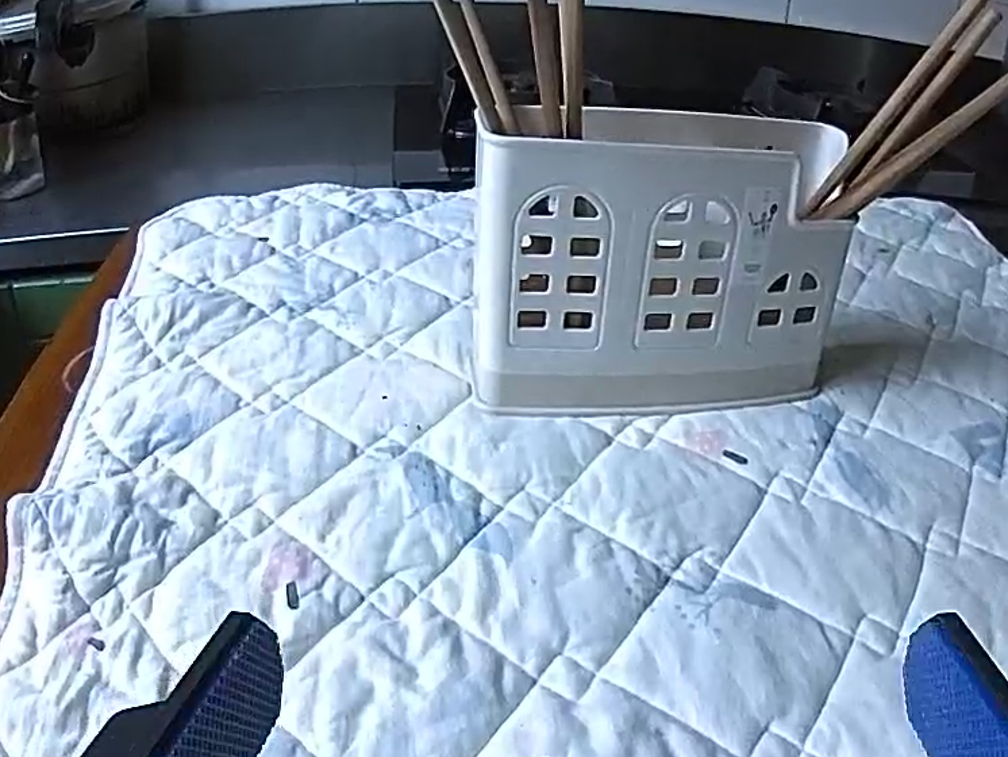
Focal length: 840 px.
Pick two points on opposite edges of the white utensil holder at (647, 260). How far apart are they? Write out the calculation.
Real span ≈ 15.5 cm
Edge pixels: (664, 112), (664, 411)
Apparent span = 411 - 112 = 299 px
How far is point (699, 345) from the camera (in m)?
0.419
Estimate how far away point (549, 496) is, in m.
0.372
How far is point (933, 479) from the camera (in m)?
0.404
